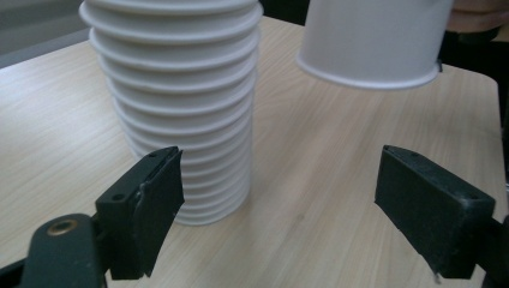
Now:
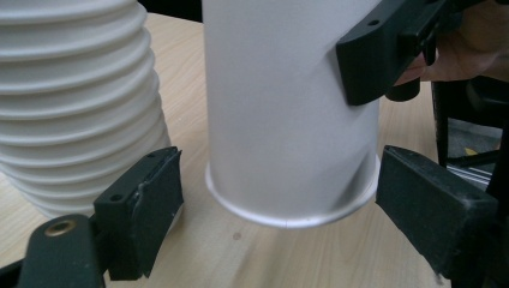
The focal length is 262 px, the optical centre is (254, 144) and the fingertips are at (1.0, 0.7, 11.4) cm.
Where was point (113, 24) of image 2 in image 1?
[232, 21]
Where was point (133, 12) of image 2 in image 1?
[252, 12]
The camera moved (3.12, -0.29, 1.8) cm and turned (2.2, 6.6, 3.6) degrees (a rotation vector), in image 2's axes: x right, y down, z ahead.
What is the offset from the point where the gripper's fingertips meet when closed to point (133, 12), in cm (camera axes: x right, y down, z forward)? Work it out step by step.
Match in image 1: (252, 12)
Lens distortion: small
With the camera's turn undone = (252, 12) rotated by (-2.2, -6.6, -3.6) degrees = (214, 25)
Disparity in x = 214 - 133 = 81 px
Pixels from centre = 214 - 254 = -40 px
Depth = (focal length * move right - pixels from centre * move ahead) / disparity = (262 * 3.12 - (-40) * 1.8) / 81 = (817.44 - (-72)) / 81 = 889.44 / 81 = 11.0 cm
Right of the camera = (x - centre x) * depth / focal length = (133 - 254) * 11.0 / 262 = -5.1 cm
Down from the camera = (y - centre y) * depth / focal length = (12 - 144) * 11.0 / 262 = -5.5 cm
From the fingertips = (right, down, depth) - fingertips = (-5.1, -5.5, 11.0) - (1.0, 0.7, 11.4) = (-6.1, -6.2, -0.4) cm
Between the fingers? no
